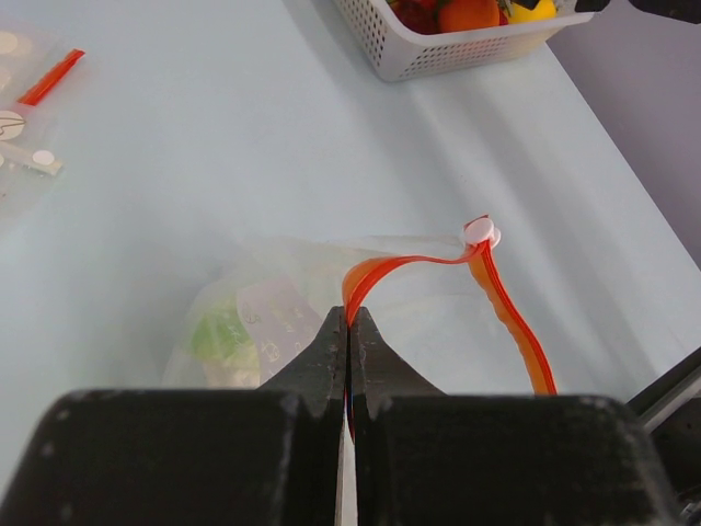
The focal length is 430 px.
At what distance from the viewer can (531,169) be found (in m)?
0.577

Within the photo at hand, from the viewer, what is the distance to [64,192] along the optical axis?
1.246ft

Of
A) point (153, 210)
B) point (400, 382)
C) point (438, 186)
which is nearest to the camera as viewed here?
point (400, 382)

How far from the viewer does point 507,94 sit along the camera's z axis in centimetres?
61.9

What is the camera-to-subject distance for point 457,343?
44.4cm

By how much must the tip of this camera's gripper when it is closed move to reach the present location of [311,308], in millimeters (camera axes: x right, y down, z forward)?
(-39, 22, 257)

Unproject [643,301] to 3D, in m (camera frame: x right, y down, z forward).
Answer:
(0.376, 0.046, 0.552)

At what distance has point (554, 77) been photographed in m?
0.672

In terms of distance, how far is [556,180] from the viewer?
584 millimetres

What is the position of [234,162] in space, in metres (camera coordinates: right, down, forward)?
(-0.124, -0.108, 0.443)

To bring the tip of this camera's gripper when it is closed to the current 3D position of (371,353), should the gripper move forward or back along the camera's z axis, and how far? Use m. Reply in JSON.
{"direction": "back", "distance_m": 0.048}

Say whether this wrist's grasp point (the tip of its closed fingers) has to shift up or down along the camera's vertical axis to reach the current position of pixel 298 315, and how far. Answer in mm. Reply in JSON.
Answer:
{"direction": "down", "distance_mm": 28}

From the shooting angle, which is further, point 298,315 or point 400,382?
point 298,315

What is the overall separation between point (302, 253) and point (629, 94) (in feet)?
1.965

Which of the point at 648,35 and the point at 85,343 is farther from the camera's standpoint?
the point at 648,35

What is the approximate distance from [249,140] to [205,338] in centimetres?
21.7

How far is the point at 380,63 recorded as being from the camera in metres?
0.524

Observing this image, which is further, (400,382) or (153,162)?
(153,162)

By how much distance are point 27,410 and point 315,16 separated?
21.00 inches

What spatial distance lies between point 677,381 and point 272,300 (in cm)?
49.9

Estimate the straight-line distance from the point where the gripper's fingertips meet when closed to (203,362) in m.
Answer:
0.252

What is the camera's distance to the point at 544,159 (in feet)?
1.946

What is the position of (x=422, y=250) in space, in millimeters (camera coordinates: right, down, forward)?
(75, -18, 473)

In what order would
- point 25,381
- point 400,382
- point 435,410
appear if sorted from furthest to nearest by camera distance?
point 25,381 > point 400,382 > point 435,410

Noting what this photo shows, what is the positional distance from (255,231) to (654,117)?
2.070 ft

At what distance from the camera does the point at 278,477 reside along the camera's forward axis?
0.033m
